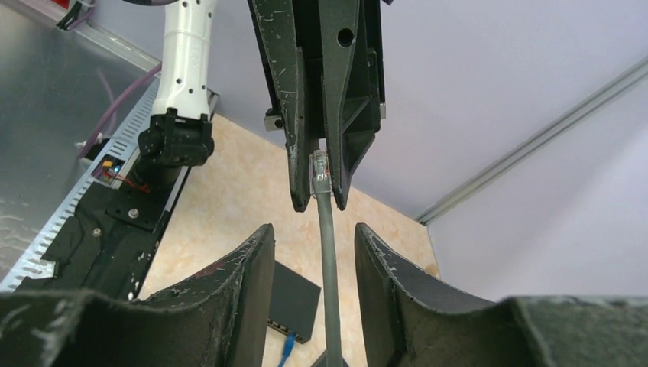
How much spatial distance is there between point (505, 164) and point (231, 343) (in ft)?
3.247

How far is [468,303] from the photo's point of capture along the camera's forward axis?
65mm

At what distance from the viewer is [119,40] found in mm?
677

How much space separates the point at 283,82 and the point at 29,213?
433 mm

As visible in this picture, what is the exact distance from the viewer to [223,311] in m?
0.064

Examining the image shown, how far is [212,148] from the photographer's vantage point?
0.494 m

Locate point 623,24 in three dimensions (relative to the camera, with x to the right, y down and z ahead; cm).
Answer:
(61.1, -33.0, 66.9)

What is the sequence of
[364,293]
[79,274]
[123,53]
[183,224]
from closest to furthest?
[364,293]
[79,274]
[183,224]
[123,53]

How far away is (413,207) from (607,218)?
1.616 ft

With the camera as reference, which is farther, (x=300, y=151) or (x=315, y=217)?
(x=315, y=217)

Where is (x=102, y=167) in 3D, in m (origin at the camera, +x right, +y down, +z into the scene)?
(-0.341, -0.029, 0.502)

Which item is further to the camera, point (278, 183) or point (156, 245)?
point (278, 183)

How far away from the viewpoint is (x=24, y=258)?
0.378 metres

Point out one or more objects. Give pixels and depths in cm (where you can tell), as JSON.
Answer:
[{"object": "plug", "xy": [319, 173], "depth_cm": 15.0}, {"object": "cable", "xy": [329, 290]}]

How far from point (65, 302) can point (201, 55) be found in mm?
486

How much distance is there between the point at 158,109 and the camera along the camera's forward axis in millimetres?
448

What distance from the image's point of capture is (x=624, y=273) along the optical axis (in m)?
0.616

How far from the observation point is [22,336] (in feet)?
0.102
